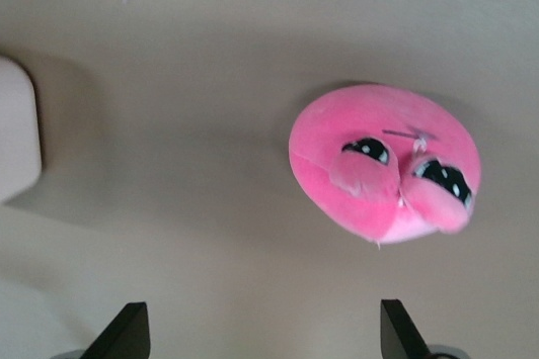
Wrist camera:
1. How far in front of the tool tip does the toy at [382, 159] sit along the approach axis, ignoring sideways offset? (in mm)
125 millimeters
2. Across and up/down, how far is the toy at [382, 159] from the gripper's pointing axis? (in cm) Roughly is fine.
right 8 centimeters, then up 5 centimeters
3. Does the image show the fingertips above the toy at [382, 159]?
no
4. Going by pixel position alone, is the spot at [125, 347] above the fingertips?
no
